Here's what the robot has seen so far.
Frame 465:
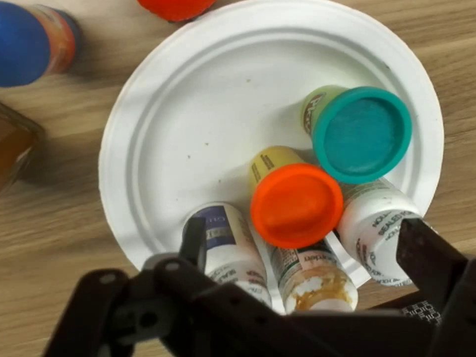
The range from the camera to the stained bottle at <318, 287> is 195 mm.
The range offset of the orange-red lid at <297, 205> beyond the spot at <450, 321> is 116 mm.
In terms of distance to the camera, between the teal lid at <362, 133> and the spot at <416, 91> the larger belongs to the spot at <416, 91>.
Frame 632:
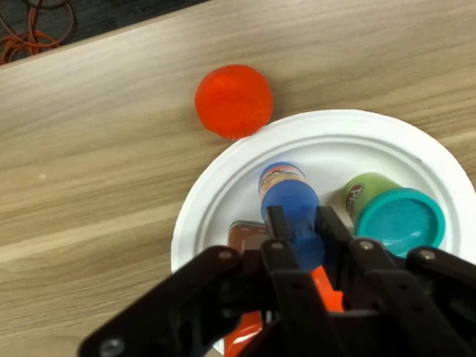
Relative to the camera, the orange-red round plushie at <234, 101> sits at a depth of 198 mm.
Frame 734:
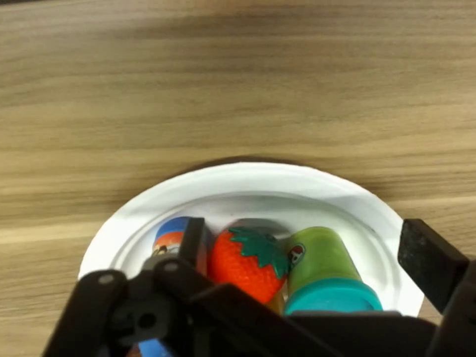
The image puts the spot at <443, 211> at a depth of 224 mm.
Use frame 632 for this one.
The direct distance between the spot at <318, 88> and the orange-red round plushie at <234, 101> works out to 70 mm.
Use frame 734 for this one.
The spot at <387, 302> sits 252 mm from the camera.
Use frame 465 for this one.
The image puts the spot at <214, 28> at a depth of 195 mm.
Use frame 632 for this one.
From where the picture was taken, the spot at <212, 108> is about 202 mm away.
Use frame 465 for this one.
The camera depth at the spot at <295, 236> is 209 mm.
